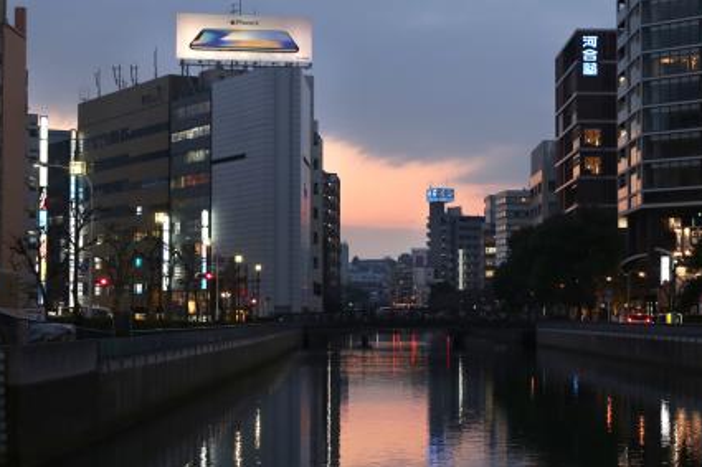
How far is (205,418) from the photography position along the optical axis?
55.2 m

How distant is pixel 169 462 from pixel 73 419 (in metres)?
3.16

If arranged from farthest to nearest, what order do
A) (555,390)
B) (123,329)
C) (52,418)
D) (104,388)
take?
(555,390) > (123,329) > (104,388) > (52,418)

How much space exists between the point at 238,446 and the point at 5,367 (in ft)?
44.4

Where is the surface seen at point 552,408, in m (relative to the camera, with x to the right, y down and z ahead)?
(9.90, 8.60, 62.11)

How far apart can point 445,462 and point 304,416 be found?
1911 cm

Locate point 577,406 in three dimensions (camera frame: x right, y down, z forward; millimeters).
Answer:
(11298, 8658, 63094)

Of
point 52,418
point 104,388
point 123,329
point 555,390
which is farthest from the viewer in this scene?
point 555,390

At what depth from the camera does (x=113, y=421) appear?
146 feet

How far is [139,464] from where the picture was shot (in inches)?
1484

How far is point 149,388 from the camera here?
171 feet

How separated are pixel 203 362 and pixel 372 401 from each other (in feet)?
32.8

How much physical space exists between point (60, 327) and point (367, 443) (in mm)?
11921

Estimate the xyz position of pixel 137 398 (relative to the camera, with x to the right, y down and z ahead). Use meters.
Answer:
(-8.29, 6.43, 49.31)

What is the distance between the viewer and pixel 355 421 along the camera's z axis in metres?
54.3

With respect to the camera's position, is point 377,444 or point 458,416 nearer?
point 377,444

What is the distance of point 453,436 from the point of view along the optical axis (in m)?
47.2

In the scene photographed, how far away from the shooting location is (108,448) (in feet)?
135

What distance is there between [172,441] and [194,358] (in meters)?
21.5

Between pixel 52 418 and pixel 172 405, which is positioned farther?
pixel 172 405

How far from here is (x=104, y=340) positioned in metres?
42.9

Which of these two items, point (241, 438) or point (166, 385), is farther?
point (166, 385)

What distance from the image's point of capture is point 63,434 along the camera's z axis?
36.8 meters
